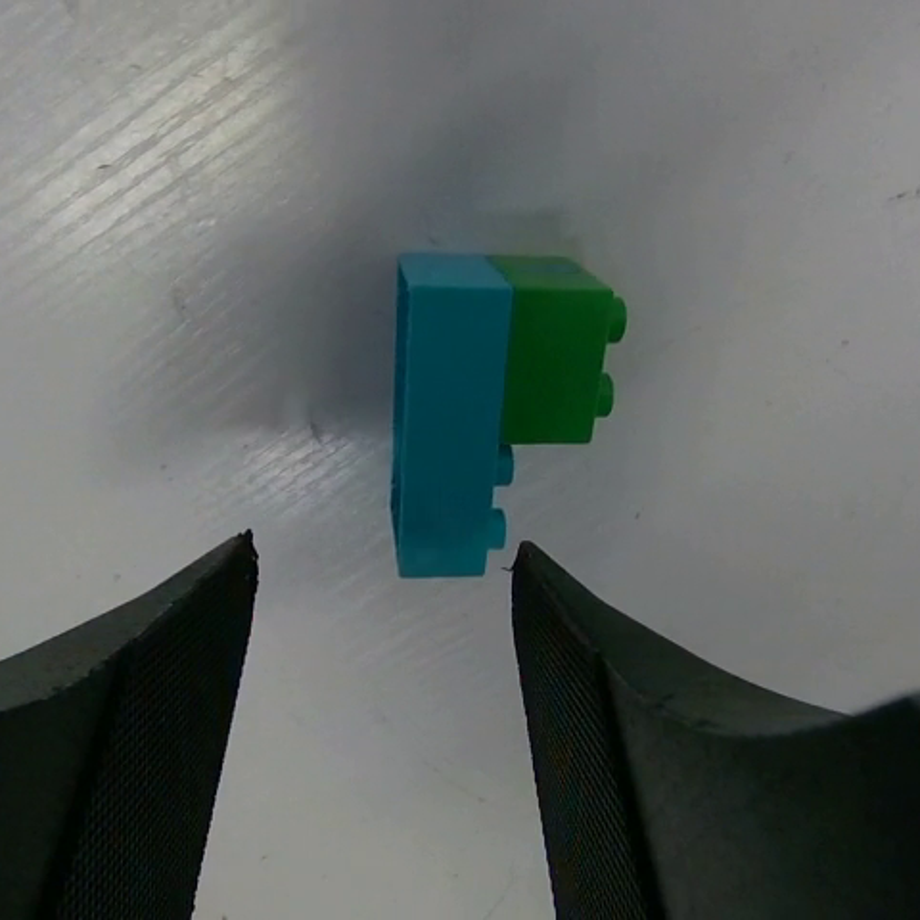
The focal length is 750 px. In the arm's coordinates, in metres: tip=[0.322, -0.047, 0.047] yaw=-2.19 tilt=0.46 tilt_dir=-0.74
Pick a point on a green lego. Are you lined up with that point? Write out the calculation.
Green lego: pixel (568, 321)
Where the gripper would land: (377, 475)
Offset right in the image: about 0.036 m
Offset up in the image: about 0.044 m
Image right, in the arm's axes = (cos(yaw), sin(yaw)) = (cos(-2.19), sin(-2.19)) = (-0.580, -0.814)
Image up, in the arm's axes = (-sin(yaw), cos(yaw)) = (0.814, -0.580)
Move = offset right * image right + offset up * image up = 0.036 * (-0.580, -0.814) + 0.044 * (0.814, -0.580) = (0.015, -0.055) m
New position = tip + move = (0.322, -0.047) + (0.015, -0.055) = (0.337, -0.102) m
Distance to move = sqrt(0.015^2 + (-0.055)^2) = 0.057 m
Lined up (within 0.02 m)? 0.057 >= 0.02, so no
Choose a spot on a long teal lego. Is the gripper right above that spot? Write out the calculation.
Long teal lego: pixel (457, 301)
Where the gripper would land: (377, 475)
Offset right in the image: about 0.015 m
Offset up in the image: about 0.048 m
Image right, in the arm's axes = (cos(yaw), sin(yaw)) = (cos(-2.19), sin(-2.19)) = (-0.580, -0.814)
Image up, in the arm's axes = (-sin(yaw), cos(yaw)) = (0.814, -0.580)
Move = offset right * image right + offset up * image up = 0.015 * (-0.580, -0.814) + 0.048 * (0.814, -0.580) = (0.030, -0.040) m
New position = tip + move = (0.322, -0.047) + (0.030, -0.040) = (0.352, -0.087) m
Distance to move = sqrt(0.030^2 + (-0.040)^2) = 0.050 m
Lined up (within 0.02 m)? 0.050 >= 0.02, so no
